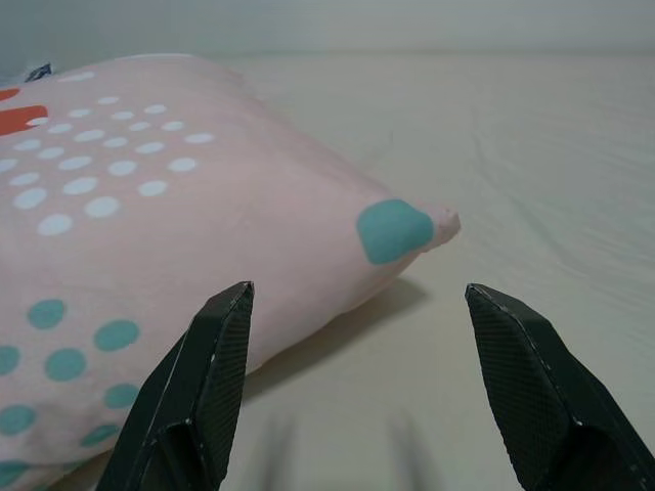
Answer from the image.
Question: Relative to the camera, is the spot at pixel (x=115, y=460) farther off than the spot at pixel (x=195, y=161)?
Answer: no

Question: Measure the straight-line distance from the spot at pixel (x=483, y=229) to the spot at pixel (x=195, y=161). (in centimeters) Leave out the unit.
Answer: 24.6

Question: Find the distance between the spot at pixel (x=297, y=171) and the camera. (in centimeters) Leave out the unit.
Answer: 22.4

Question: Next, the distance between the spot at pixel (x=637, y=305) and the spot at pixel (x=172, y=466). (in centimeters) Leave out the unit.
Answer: 33.2

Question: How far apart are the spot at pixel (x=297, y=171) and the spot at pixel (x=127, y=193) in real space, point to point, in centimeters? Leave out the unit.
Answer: 8.5

